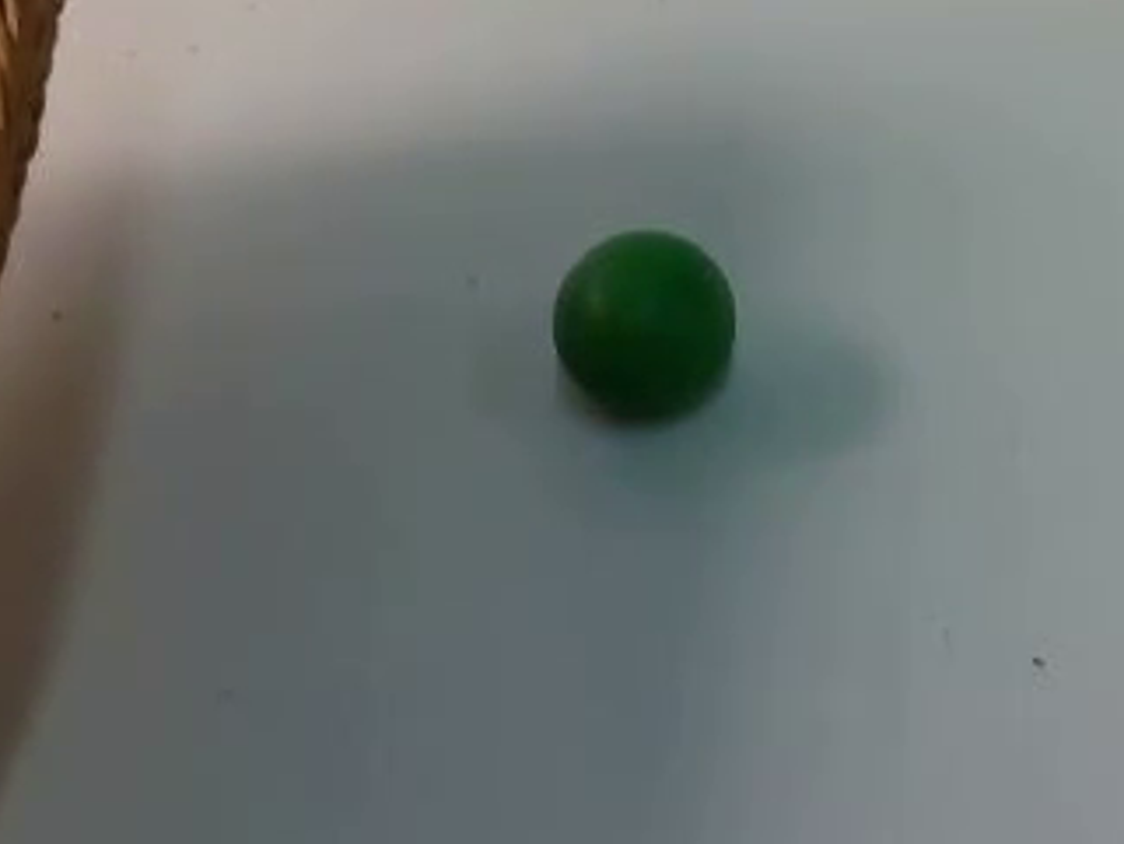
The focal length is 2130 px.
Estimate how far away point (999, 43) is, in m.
0.601
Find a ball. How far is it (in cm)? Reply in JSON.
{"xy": [642, 323], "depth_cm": 50.0}
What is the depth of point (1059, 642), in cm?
47.0
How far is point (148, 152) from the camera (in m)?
0.614
